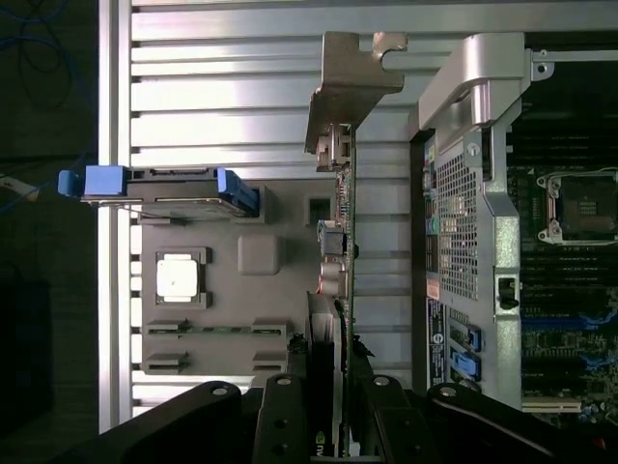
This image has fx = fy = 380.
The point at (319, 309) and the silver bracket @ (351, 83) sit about 78 millimeters from each other.
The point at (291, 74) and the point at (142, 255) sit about 256 millimeters from each other.
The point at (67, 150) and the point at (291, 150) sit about 1215 millimeters from each other.
